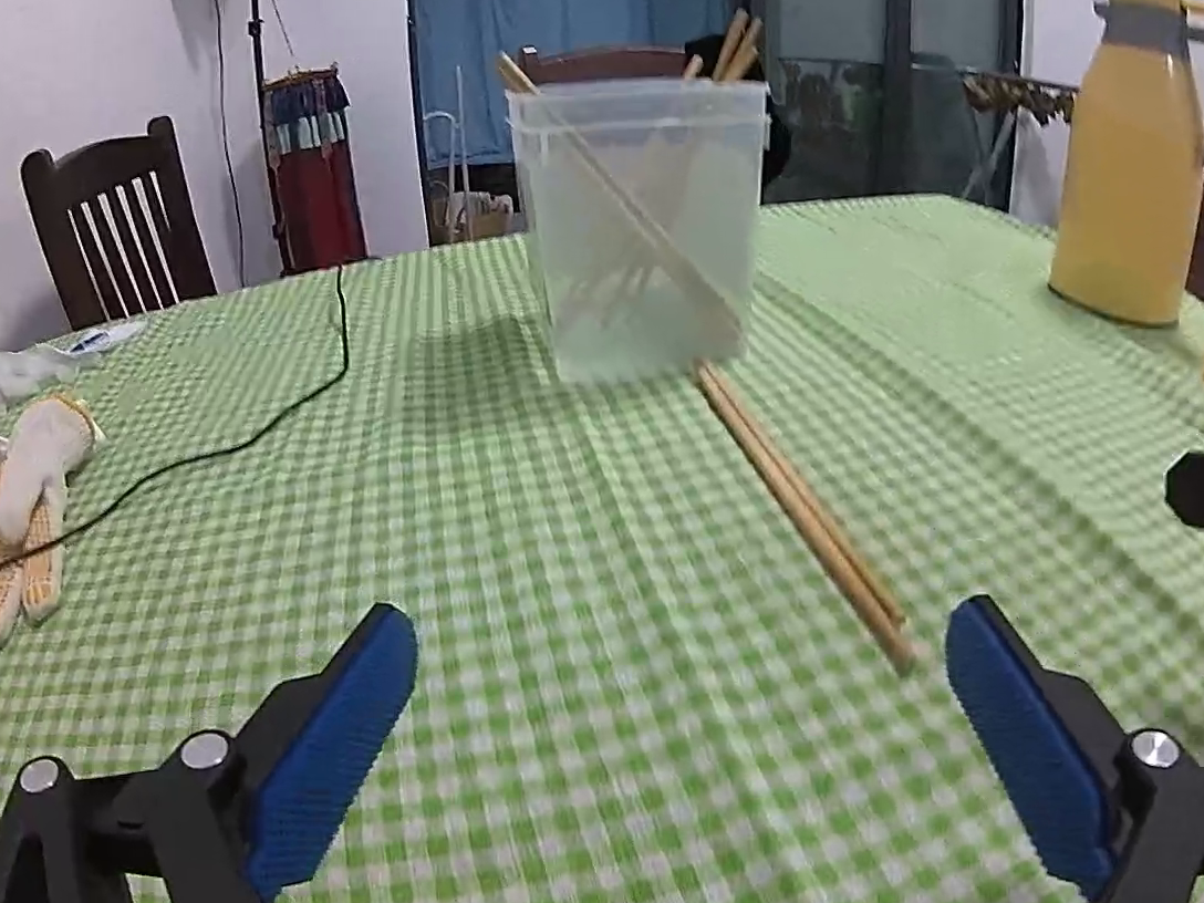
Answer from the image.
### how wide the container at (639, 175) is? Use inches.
Looks like 5.4 in.

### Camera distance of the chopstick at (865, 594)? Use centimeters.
25.2 cm, roughly.

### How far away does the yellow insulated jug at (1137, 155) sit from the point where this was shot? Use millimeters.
Estimated at 450 mm.

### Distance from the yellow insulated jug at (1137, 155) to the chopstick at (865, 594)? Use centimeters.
About 47.5 cm, straight-line.

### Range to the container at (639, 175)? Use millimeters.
Roughly 361 mm.

